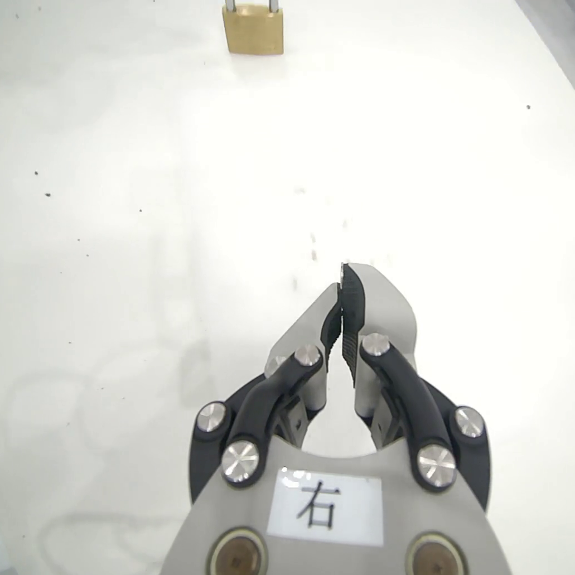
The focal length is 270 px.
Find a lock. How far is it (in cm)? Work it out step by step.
Position in the image: (254, 28)
Edge pixels: (224, 27), (283, 27)
Size in the image = 283 − 224 = 59 px
Actual size ≈ 4.5 cm
Distance = focal length × actual size / size in the image = 270 × 4.5 / 59 = 20.6 cm
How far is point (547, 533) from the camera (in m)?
0.165
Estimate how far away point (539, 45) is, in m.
0.257
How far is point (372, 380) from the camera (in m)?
0.082
